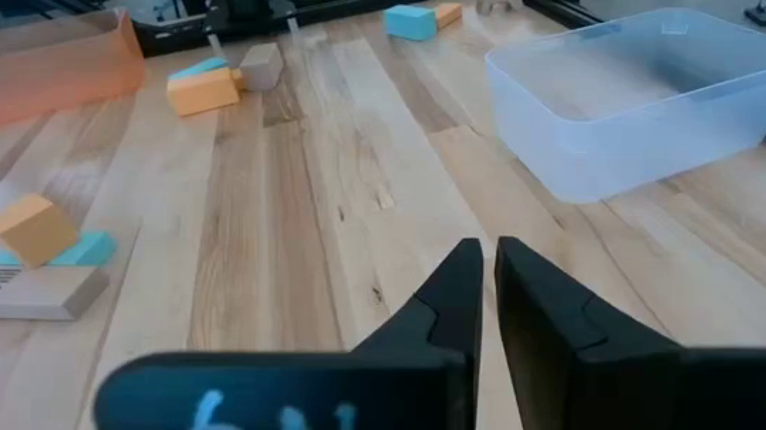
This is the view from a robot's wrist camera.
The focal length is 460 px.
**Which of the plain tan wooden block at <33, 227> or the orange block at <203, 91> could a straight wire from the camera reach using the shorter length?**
the plain tan wooden block

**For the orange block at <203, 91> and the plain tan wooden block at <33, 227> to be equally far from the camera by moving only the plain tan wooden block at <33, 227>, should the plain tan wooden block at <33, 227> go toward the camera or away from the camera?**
away from the camera

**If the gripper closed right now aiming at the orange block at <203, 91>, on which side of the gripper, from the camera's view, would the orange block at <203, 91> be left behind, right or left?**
left

